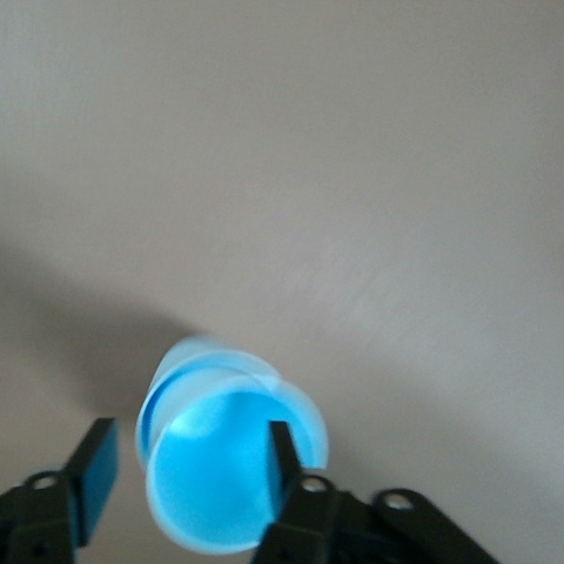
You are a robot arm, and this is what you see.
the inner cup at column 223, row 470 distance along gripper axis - 7.2 cm.
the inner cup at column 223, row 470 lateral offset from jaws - 1.2 cm right.
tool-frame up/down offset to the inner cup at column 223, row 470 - 4.1 cm down.
